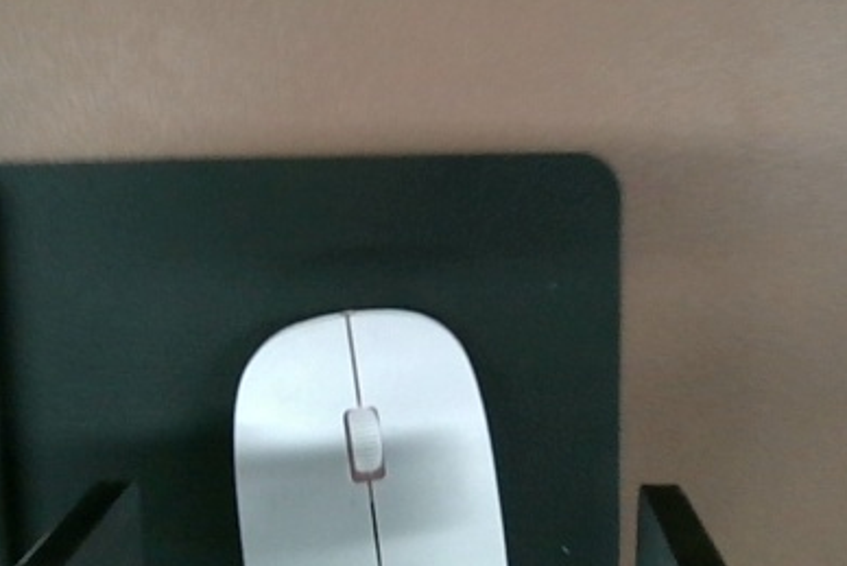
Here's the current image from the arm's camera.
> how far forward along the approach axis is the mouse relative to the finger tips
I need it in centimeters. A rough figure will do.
3 cm.
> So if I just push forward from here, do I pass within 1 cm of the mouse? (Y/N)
N.
